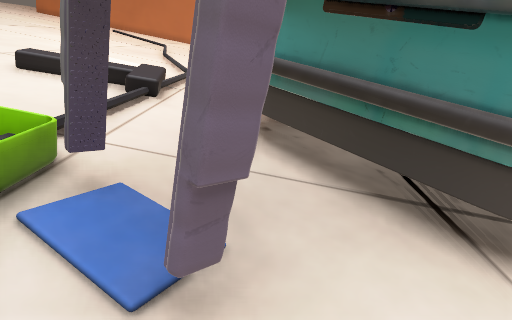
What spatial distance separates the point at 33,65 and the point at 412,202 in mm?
582

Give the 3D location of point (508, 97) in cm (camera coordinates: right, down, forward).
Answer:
(17.3, -4.3, 22.6)

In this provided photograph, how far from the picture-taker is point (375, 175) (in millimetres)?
384

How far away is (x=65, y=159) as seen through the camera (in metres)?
0.268

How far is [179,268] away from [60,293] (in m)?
0.061

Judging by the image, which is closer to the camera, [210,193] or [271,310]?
[210,193]

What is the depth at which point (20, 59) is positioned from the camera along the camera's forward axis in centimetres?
52.1

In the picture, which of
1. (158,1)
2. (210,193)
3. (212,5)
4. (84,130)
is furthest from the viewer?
(158,1)

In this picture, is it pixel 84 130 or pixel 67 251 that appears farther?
pixel 84 130

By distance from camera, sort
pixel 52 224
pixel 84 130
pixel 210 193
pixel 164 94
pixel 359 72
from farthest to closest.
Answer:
pixel 164 94, pixel 359 72, pixel 84 130, pixel 52 224, pixel 210 193

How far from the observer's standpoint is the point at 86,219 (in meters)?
0.192

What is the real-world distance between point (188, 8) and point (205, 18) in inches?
79.66

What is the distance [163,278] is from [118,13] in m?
2.128

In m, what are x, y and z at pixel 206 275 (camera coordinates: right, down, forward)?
(-0.026, 0.062, 0.176)

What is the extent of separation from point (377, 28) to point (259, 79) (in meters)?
0.220

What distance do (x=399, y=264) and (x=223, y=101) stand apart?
18.1 cm

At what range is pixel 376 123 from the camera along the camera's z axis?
0.984 feet

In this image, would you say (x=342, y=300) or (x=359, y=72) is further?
(x=359, y=72)

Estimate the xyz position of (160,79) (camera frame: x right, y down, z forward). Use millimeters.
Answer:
(-159, -134, 549)

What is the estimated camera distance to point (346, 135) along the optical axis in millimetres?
323

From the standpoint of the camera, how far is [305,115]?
0.356 meters

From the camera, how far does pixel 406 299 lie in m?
0.190

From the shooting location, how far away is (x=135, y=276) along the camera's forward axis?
6.24 inches
